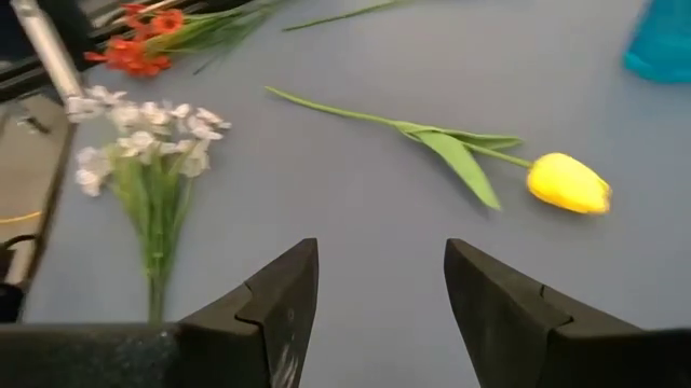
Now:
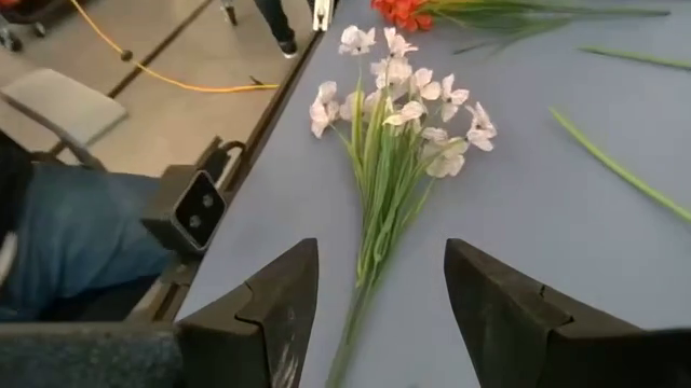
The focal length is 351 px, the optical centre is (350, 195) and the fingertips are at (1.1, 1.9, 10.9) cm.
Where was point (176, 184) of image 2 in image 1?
out of view
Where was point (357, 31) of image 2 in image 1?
[80, 100]
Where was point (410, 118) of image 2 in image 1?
[147, 144]
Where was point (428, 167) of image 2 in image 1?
[183, 170]
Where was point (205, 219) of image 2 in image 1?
[3, 306]
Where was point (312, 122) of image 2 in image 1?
[82, 186]
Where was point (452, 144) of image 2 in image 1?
[192, 146]
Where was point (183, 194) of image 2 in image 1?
out of view
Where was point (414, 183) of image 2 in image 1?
[172, 191]
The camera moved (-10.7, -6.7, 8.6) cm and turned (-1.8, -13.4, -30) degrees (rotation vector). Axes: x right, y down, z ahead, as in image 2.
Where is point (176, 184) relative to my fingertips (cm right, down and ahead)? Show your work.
Match in image 1: out of view, so can't triangulate
Estimated depth ≈ 22.0 cm
Right of the camera = (x - centre x) · depth / focal length = (176 - 350) · 22.0 / 351 = -10.9 cm
Down from the camera = (y - centre y) · depth / focal length = (184 - 195) · 22.0 / 351 = -0.7 cm
Offset = (right, down, depth) - fingertips = (-10.9, -0.7, 22.0) - (1.1, 1.9, 10.9) = (-12.0, -2.6, 11.1) cm
If I closed now, would that point be between the fingertips? no
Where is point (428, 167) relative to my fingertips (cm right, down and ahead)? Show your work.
Match in image 1: (183, 170)
Lens distortion: small
Without the rotation = (183, 170) rotated by (1.8, 13.4, 30) degrees = (305, 107)
Shift in x = 305 - 428 = -123 px
Pixels from centre = 305 - 350 = -45 px
Depth = (focal length · move right - pixels from centre · move ahead) / shift = (351 · (-10.7) - (-45) · 8.6) / (-123) = (-3755.7 - (-387)) / (-123) = -3368.7 / (-123) = 27.4 cm
Right of the camera = (x - centre x) · depth / focal length = (428 - 350) · 27.4 / 351 = 6.1 cm
Down from the camera = (y - centre y) · depth / focal length = (167 - 195) · 27.4 / 351 = -2.2 cm
Offset = (right, down, depth) - fingertips = (6.1, -2.2, 27.4) - (1.1, 1.9, 10.9) = (5.0, -4.1, 16.5) cm
If I closed now, would that point be between the fingertips? no
